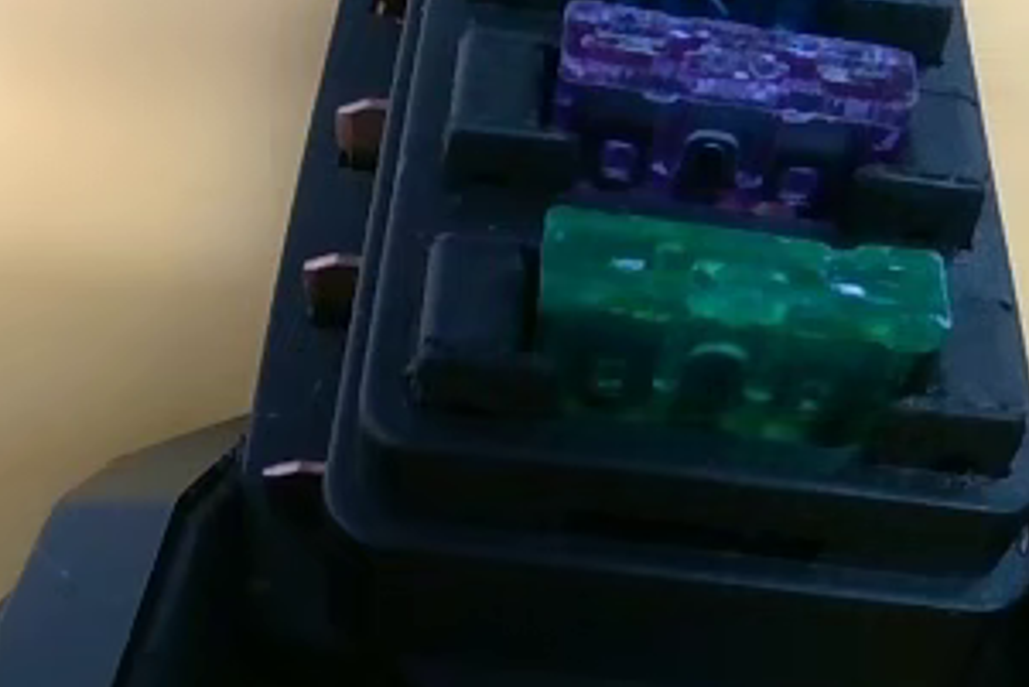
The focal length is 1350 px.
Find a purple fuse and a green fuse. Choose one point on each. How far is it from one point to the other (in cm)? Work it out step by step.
Purple fuse: pixel (736, 114), depth ≈ 8.4 cm
Green fuse: pixel (668, 319), depth ≈ 7.1 cm
Offset in the image plane ≈ 1.4 cm
Depth offset = 8.4 - 7.1 = 1.3 cm
Straight-line distance = √(offset in the image plane² + depth offset²) = √(1.4² + 1.3²) = 1.9 cm
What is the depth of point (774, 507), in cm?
7.4
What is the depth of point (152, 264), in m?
0.114
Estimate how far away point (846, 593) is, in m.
0.076
